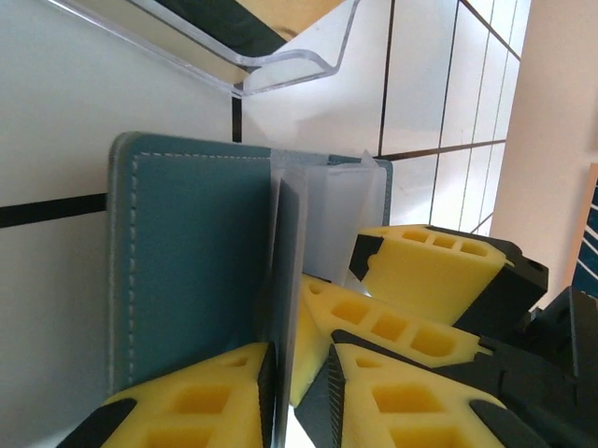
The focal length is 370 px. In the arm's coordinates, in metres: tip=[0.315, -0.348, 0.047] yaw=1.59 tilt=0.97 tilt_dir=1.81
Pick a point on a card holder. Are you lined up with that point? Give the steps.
Card holder: at (192, 261)
Going straight down, the gripper lands at: (243, 334)
Error right in the image ≈ -0.015 m
Error up in the image ≈ 0.026 m
Image right, in the arm's axes = (cos(yaw), sin(yaw)) = (cos(1.59), sin(1.59)) = (-0.019, 1.000)
Image up, in the arm's axes = (-sin(yaw), cos(yaw)) = (-1.000, -0.019)
Move = error right × image right + error up × image up = -0.015 × (-0.019, 1.000) + 0.026 × (-1.000, -0.019) = (-0.026, -0.015) m
Goal = tip + move = (0.315, -0.348) + (-0.026, -0.015) = (0.289, -0.363) m
Length of the move = √((-0.026)² + (-0.015)²) = 0.030 m
Lined up (within 0.02 m)? 0.030 ≥ 0.02, so no
